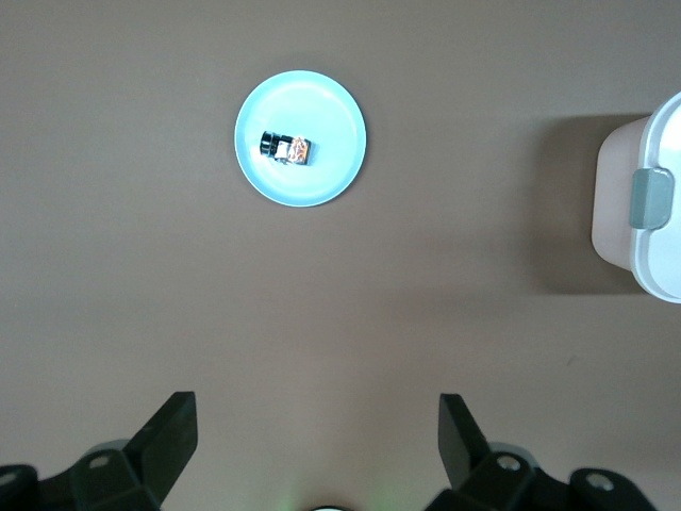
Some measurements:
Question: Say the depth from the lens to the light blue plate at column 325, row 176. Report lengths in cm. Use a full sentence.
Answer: Looking through the camera, the light blue plate at column 325, row 176 is about 59.4cm away.

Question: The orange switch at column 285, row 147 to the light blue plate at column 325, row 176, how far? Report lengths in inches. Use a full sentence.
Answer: The real-world distance between the orange switch at column 285, row 147 and the light blue plate at column 325, row 176 is approximately 2.7in.

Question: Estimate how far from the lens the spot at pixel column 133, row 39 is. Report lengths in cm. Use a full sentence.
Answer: From where the picture was taken, the spot at pixel column 133, row 39 is about 57.7cm away.

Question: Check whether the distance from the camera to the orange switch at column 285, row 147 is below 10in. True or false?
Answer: false

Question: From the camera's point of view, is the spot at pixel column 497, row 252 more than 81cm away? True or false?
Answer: false

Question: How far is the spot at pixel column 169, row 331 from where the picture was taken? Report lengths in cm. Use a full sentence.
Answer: In camera coordinates, the spot at pixel column 169, row 331 has a depth of 65.0cm.

